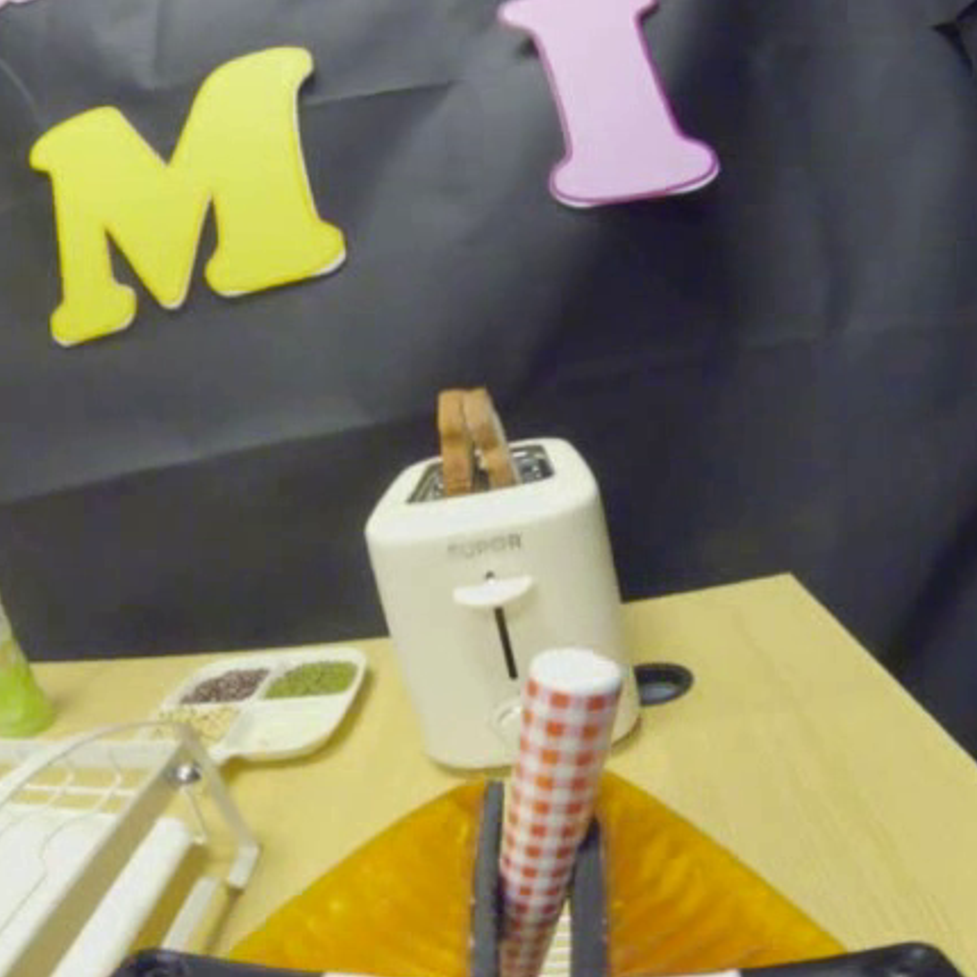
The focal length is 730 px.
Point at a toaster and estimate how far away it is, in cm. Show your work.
Pixel: (485, 560)
Endpoints: (389, 628), (616, 581)
Size in pixels = sqrt((616 - 389)^2 + (628 - 581)^2) = 232 px
Physical size ≈ 11.5 cm
Depth = focal length * physical size / size in pixels = 730 * 11.5 / 232 = 36.2 cm
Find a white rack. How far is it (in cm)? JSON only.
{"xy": [60, 848], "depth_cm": 28.2}
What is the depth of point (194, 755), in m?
0.290
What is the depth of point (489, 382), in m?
0.663
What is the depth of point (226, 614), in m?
0.688
